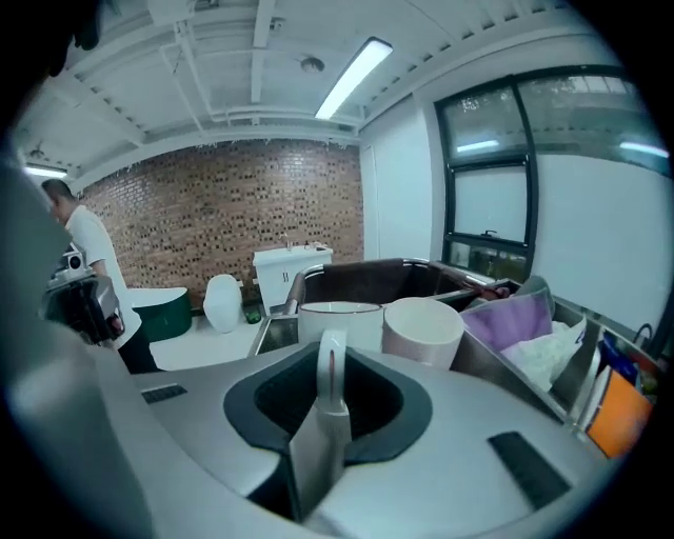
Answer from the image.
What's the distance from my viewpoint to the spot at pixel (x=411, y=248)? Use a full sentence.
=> The spot at pixel (x=411, y=248) appears at a camera distance of 197.6 centimetres.
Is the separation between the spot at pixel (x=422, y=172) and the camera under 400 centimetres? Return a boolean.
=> True
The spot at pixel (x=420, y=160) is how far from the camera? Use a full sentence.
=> Measured from the camera, the spot at pixel (x=420, y=160) is 151.4 centimetres away.
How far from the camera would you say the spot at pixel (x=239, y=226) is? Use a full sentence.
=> The spot at pixel (x=239, y=226) sits 203.6 centimetres from the camera.
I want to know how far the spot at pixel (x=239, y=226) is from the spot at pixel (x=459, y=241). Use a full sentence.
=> The straight-line distance between the spot at pixel (x=239, y=226) and the spot at pixel (x=459, y=241) is 287.7 centimetres.
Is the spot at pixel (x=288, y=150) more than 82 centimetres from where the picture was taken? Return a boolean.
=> True
